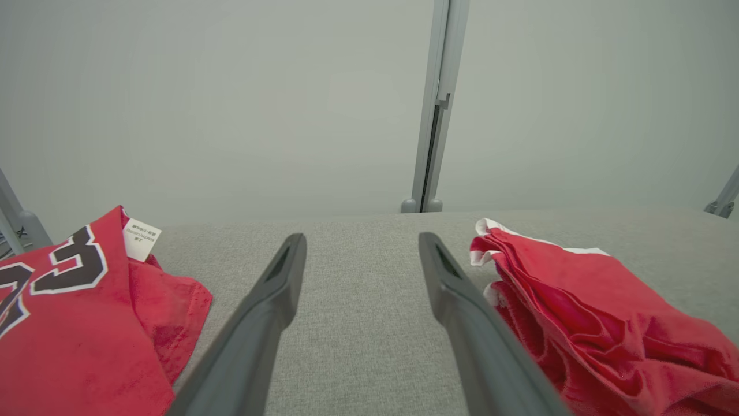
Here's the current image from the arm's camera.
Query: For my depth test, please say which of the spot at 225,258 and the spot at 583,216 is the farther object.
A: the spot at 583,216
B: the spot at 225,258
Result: A
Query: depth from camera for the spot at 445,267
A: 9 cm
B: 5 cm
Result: A
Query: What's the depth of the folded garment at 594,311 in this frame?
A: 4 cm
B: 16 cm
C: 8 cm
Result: B
